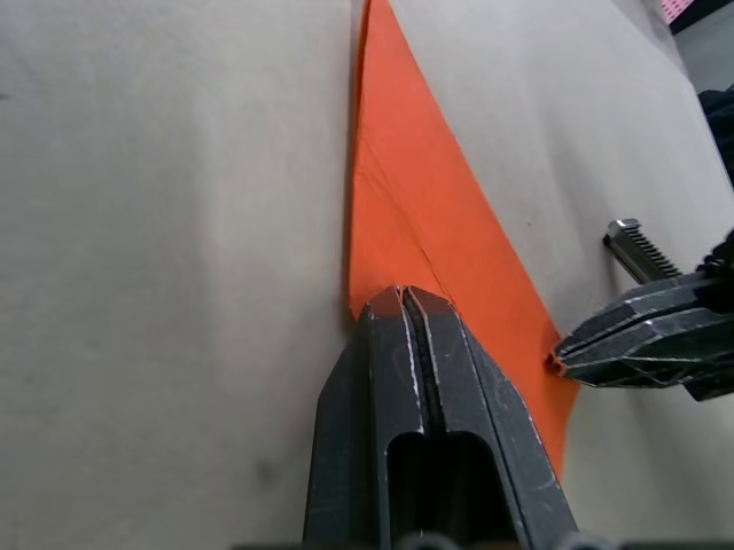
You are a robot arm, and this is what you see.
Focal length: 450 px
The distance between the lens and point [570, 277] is 0.171 meters.
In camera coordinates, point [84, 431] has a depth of 0.064 meters.
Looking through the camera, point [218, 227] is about 0.084 meters away.
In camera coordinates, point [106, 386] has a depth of 0.067 meters.
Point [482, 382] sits 0.067 meters from the camera.
